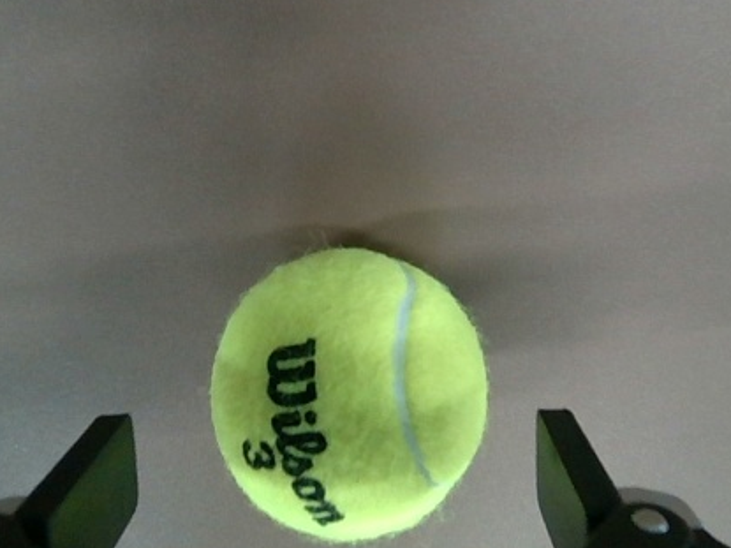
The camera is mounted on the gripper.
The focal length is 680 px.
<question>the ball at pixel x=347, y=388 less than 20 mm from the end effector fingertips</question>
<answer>No.</answer>
